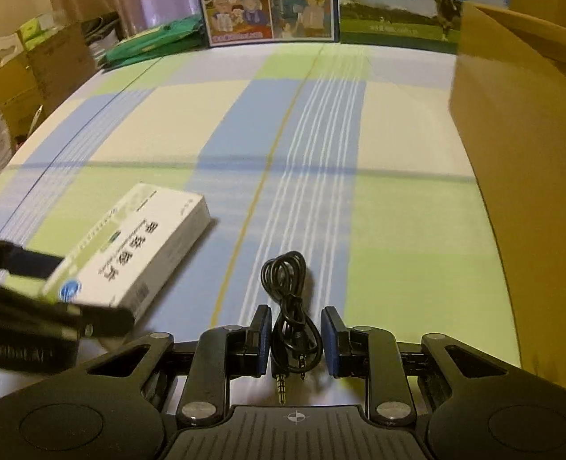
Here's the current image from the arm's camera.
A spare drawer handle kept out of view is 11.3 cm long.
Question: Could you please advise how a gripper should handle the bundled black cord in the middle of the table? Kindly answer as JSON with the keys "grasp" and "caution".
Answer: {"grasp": "close gently around the middle of the bundle", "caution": "avoid pulling on loose ends or squeezing hard"}

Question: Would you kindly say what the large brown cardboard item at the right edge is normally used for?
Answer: It is normally used for storing or shipping goods.

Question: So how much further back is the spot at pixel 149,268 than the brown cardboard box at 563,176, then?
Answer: 7.6 cm

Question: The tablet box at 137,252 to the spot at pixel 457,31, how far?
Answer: 52.2 cm

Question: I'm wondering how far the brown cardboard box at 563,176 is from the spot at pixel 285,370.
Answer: 15.7 cm

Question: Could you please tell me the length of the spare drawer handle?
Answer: The spare drawer handle is 11.3 cm long.

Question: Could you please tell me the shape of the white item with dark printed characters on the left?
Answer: It is a rectangular block shape with flat sides.

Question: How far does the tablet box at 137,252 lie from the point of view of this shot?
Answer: 19.5 cm

